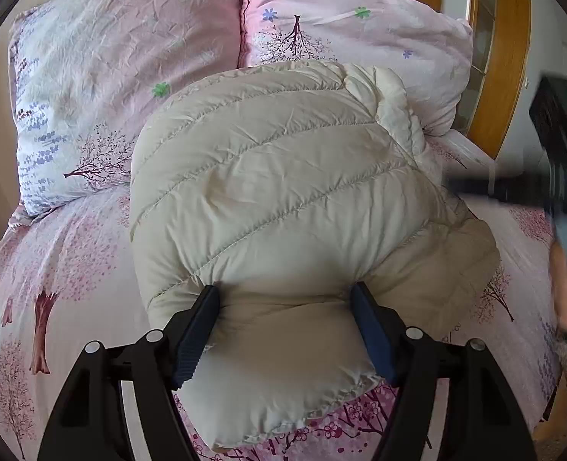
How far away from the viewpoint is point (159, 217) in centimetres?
11.3

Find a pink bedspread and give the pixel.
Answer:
[70,255]

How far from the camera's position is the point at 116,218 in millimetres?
236

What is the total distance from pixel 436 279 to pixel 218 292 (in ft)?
0.376

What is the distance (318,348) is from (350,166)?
93 mm

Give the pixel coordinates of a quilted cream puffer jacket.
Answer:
(287, 193)

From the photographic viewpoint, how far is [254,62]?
0.281 meters

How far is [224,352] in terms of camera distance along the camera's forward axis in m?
0.088

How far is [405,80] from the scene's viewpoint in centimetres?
30.6

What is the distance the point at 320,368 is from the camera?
0.082m

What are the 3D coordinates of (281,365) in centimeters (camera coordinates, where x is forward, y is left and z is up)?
(8.3, 0.1, -5.3)

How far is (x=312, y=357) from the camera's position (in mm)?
85

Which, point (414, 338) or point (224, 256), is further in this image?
point (224, 256)

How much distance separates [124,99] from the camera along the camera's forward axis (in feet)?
0.688

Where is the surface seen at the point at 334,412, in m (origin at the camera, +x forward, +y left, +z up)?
(0.124, -0.035, -0.126)

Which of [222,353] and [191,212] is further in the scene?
[191,212]

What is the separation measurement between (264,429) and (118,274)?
19.6cm

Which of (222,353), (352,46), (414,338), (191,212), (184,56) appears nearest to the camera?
(414,338)

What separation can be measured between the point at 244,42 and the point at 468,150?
642mm
